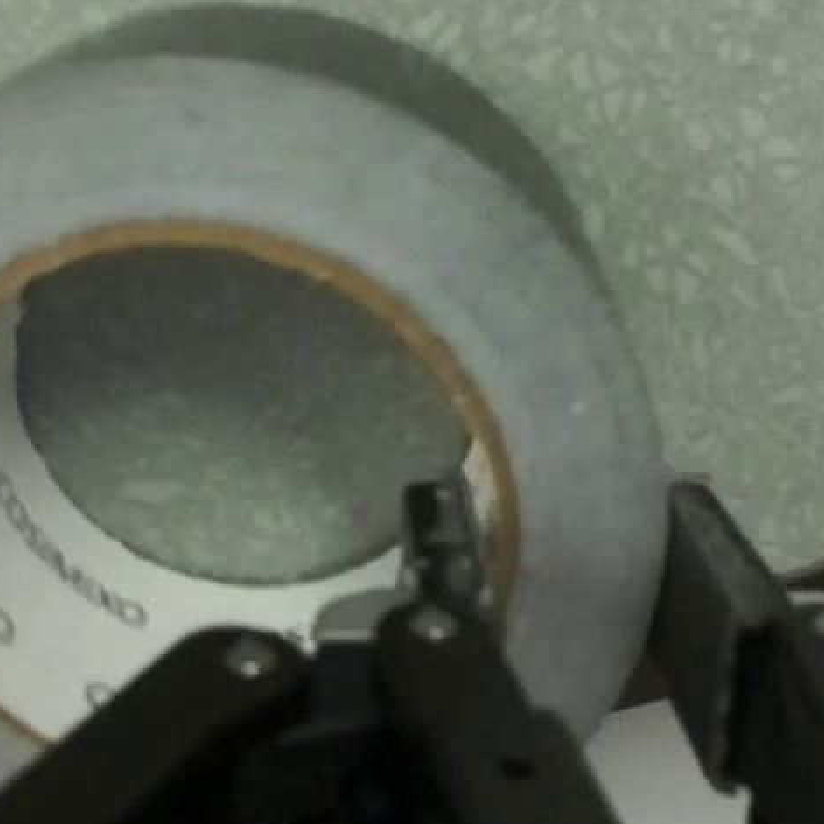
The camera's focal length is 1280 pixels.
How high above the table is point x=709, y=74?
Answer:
Point x=709, y=74 is 0.0 centimetres above the table.
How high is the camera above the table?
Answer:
The lens's height over the table is 19.3 centimetres.
